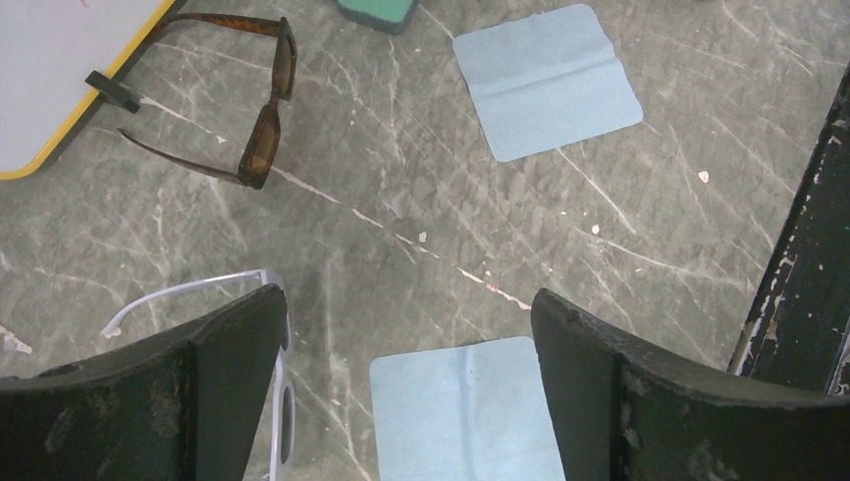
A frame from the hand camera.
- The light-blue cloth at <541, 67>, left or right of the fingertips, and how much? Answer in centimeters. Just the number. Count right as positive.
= +11.0
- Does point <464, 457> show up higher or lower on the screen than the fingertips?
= lower
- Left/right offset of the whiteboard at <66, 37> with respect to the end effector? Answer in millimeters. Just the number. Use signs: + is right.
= -287
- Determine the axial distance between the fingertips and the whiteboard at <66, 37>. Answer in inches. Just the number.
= 10.5
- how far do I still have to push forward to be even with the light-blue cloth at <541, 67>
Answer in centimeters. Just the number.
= 29.1
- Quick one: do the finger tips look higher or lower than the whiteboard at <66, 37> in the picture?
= lower
